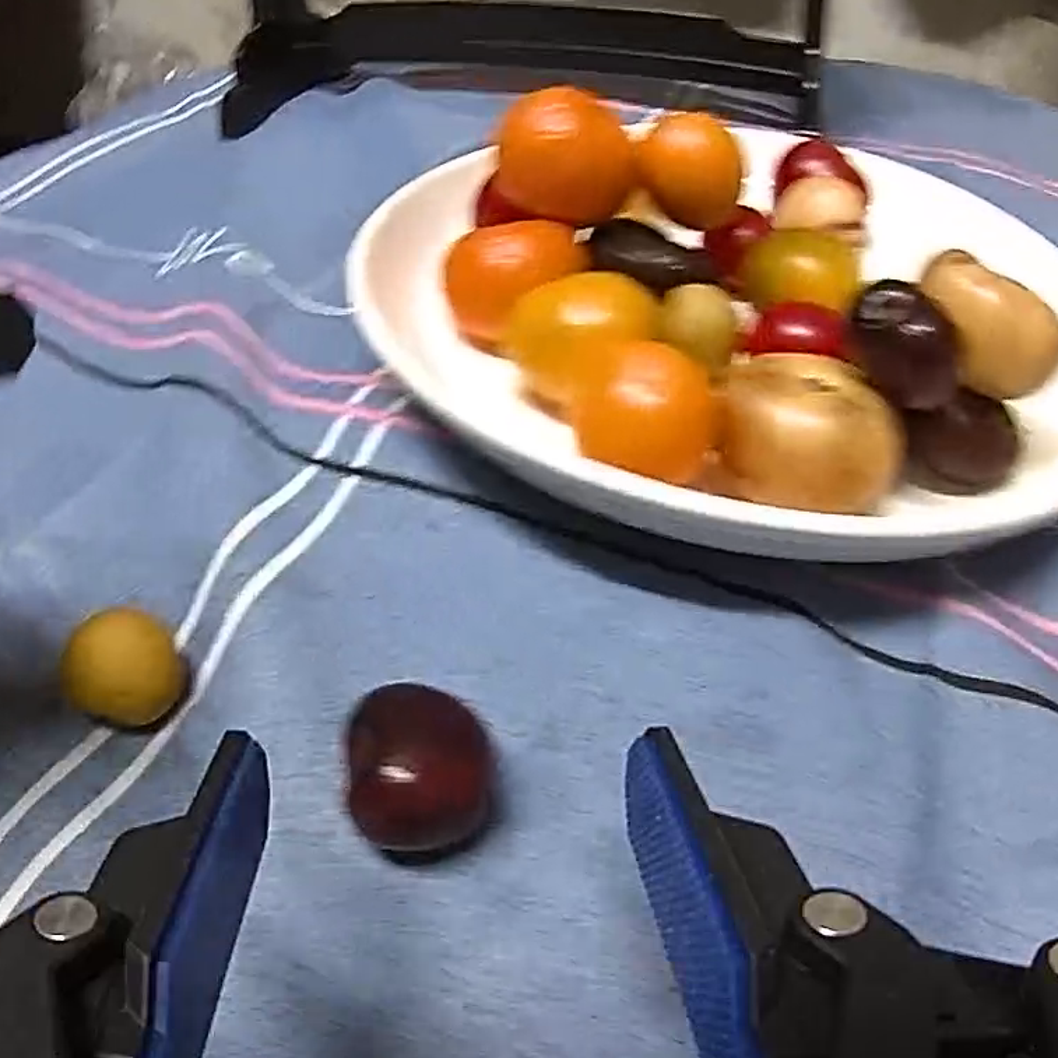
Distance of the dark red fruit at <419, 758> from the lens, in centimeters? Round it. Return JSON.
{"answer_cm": 14}
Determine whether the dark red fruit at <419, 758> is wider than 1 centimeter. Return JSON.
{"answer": true}
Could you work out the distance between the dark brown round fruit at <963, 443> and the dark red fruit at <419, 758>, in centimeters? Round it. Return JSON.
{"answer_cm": 15}
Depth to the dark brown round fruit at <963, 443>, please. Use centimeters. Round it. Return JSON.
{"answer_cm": 19}
